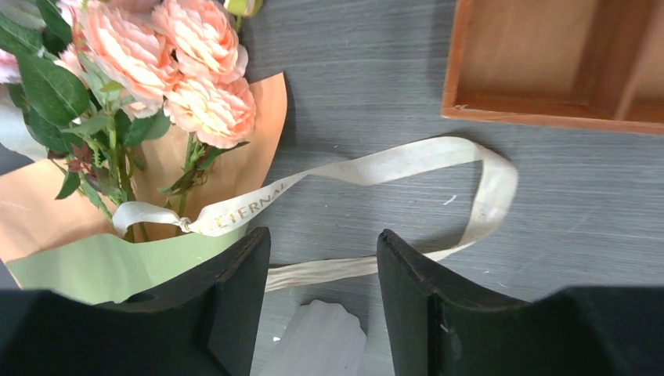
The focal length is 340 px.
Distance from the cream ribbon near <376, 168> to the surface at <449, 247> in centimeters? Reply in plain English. Just about 9.2 centimeters.
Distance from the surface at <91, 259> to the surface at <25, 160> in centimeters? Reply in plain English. Just about 15.4 centimeters.
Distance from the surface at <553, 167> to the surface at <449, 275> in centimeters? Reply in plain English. Just about 19.6 centimeters.
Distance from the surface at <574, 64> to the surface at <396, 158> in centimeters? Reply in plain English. Just about 12.6 centimeters.
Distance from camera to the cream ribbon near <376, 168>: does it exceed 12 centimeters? yes
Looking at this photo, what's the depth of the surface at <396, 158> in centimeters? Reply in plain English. The surface at <396, 158> sits about 26.9 centimeters away.
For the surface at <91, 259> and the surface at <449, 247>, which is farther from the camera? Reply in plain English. The surface at <91, 259> sits farther back.
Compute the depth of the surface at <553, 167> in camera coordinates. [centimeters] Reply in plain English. It's 23.6 centimeters away.
